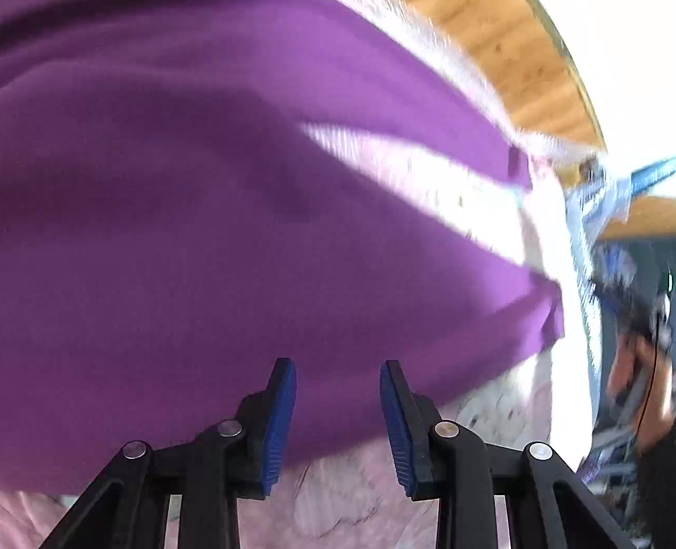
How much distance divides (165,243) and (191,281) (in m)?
0.025

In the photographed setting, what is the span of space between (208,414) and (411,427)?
11.2 centimetres

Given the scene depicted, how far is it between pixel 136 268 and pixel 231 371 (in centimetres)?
7.4

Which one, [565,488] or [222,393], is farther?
[222,393]

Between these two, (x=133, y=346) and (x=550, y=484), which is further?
(x=133, y=346)

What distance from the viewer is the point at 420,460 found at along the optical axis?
7.0 centimetres

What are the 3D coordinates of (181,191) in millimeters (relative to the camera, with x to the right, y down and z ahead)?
(-89, -47, 163)

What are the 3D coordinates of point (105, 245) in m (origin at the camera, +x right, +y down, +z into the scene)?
(-0.121, -0.016, 0.135)

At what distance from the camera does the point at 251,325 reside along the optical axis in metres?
0.172

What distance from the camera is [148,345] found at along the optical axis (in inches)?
5.47

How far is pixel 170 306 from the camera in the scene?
0.150 metres

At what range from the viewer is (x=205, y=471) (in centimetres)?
6.0

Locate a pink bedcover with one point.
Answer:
(348, 521)

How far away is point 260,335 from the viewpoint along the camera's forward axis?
0.174 m

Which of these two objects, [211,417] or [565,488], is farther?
[211,417]

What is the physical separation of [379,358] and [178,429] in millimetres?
137

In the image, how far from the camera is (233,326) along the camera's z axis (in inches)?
6.56

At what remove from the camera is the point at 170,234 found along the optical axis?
157 mm
